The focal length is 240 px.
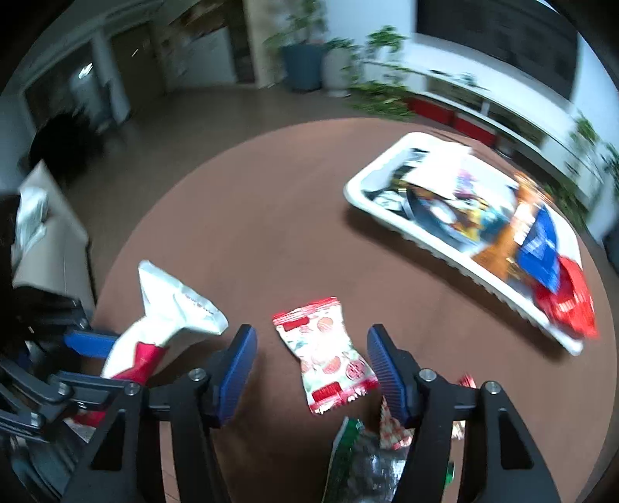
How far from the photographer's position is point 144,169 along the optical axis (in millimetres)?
1398

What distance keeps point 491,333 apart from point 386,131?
318 mm

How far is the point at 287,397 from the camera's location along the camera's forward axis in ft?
0.445

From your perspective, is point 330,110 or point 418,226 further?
point 330,110

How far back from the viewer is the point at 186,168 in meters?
1.261

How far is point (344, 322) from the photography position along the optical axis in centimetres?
16.2

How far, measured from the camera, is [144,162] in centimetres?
147.2

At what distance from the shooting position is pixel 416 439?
0.047 metres

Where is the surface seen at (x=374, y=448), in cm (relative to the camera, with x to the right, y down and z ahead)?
(3.8, 10.6, 10.6)

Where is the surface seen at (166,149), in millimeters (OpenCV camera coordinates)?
(-1184, -975, 1510)

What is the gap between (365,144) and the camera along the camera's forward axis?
0.951 ft

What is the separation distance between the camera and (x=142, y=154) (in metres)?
1.582

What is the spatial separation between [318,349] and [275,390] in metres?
0.040

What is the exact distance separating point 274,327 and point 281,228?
9.2 cm

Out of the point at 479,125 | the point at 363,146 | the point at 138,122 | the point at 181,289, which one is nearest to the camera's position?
the point at 181,289

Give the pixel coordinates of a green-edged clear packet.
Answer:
(361, 464)

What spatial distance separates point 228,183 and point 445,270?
0.798 feet

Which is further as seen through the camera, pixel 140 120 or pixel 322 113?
pixel 140 120

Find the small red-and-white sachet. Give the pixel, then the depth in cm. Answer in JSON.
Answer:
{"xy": [325, 357], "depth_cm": 14.5}

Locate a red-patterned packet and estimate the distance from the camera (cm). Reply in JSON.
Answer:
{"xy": [393, 431], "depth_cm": 10.9}
